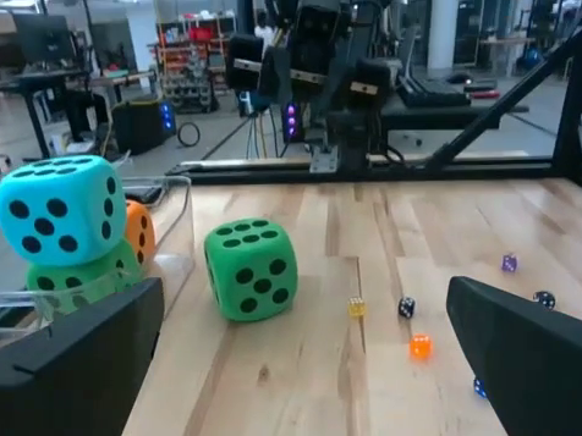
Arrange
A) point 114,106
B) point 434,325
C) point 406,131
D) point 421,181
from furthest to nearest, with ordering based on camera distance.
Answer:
point 114,106 → point 406,131 → point 421,181 → point 434,325

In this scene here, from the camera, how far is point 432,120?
1059 millimetres

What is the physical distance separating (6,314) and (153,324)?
398 mm

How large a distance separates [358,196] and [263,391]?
43.3 cm

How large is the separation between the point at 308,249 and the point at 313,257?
0.020 m

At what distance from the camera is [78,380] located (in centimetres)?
6.6

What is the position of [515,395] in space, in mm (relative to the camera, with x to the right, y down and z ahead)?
(47, 37, 84)

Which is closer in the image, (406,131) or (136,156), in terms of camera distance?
(406,131)

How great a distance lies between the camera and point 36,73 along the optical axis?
3.628 meters

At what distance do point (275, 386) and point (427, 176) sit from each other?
53.7 cm

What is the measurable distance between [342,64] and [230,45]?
127mm

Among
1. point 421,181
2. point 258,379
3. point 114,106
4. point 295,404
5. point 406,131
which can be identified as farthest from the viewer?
point 114,106

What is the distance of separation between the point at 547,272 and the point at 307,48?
1.188 ft

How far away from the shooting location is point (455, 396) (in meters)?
0.298

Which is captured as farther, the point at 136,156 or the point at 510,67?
the point at 510,67

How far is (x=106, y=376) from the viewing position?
0.075m

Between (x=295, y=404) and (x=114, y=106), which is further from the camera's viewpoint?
(x=114, y=106)

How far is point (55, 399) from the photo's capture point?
2.35 inches

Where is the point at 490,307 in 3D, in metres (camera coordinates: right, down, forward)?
(0.045, 0.020, 0.091)

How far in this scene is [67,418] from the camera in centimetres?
6.3

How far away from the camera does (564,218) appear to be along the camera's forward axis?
563mm

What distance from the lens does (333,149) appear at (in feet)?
2.547

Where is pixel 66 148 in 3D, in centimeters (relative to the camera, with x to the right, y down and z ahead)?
(-266.1, -82.7, 455.3)
